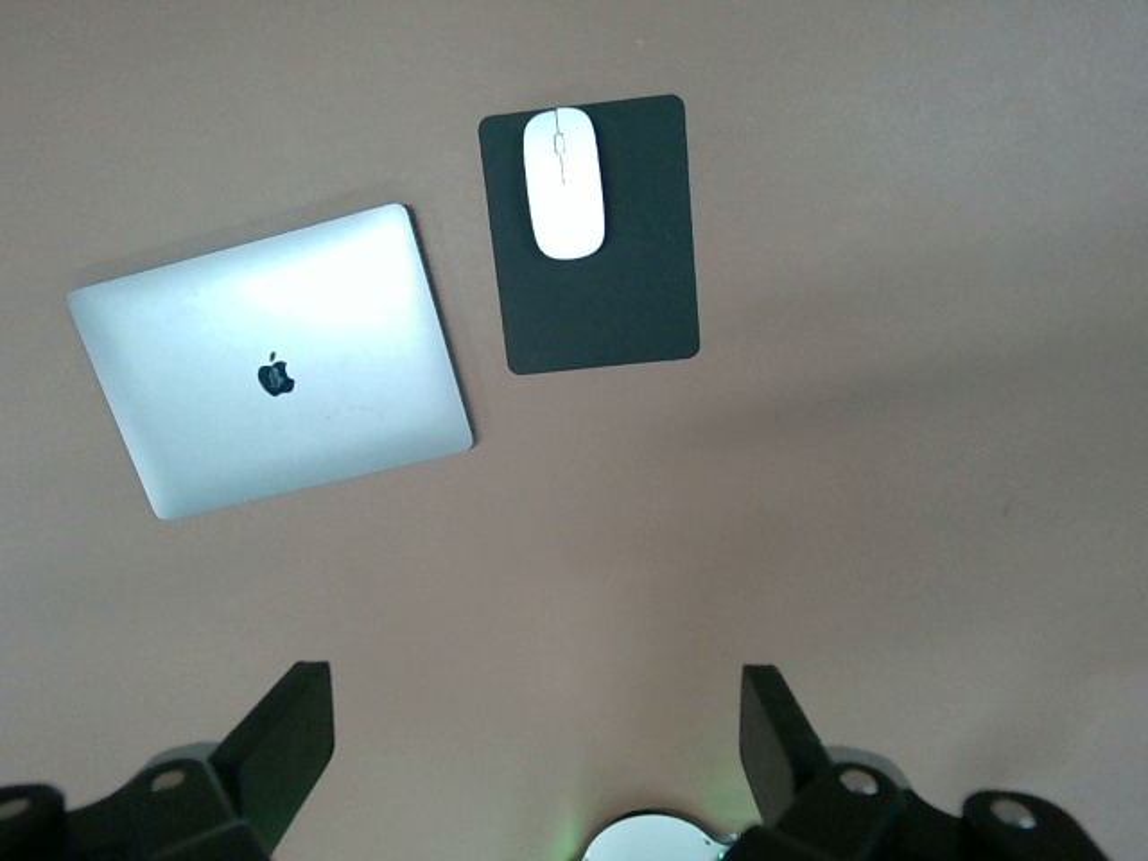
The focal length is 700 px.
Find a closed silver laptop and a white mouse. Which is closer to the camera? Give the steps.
Closed silver laptop: pixel (269, 359), depth ~ 59.7 cm
White mouse: pixel (565, 182), depth ~ 54.2 cm
Depths: 54.2 < 59.7
Answer: white mouse
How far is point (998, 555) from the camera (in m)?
0.633
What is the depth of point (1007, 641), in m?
0.654
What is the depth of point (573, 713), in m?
0.683
